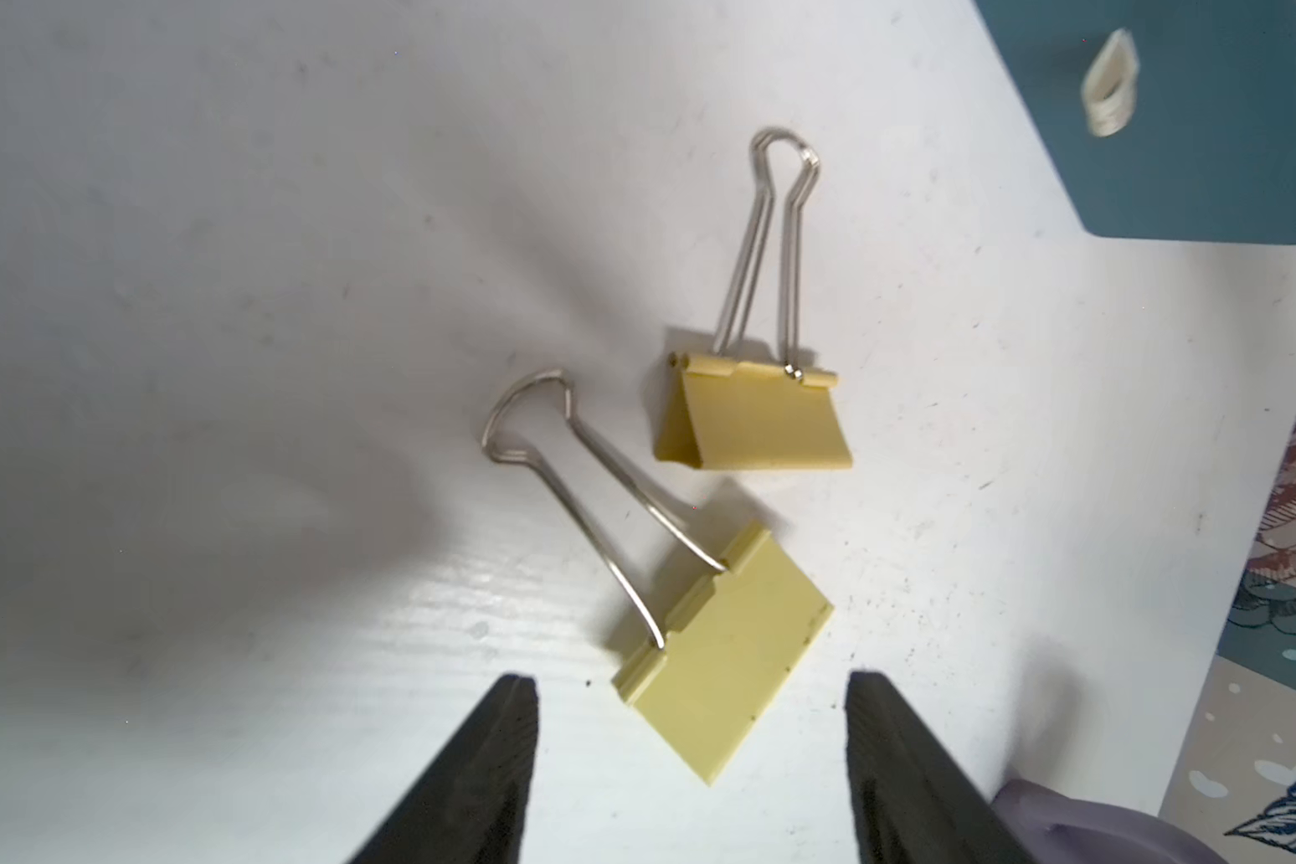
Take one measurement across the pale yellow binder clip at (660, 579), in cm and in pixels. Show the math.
True span ≈ 9.5 cm
Edges: (491, 412), (775, 694)
Apparent span = √((775 - 491)² + (694 - 412)²) = 400 px
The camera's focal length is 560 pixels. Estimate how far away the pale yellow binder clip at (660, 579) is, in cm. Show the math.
Depth = focal length · true span / apparent span = 560 · 9.5 / 400 = 13.3 cm
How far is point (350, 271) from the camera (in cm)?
9.8
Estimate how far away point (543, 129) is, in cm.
11.2
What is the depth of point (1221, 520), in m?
0.451
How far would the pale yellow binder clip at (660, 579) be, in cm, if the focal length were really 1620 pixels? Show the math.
Depth = focal length · true span / apparent span = 1620 · 9.5 / 400 = 38.5 cm
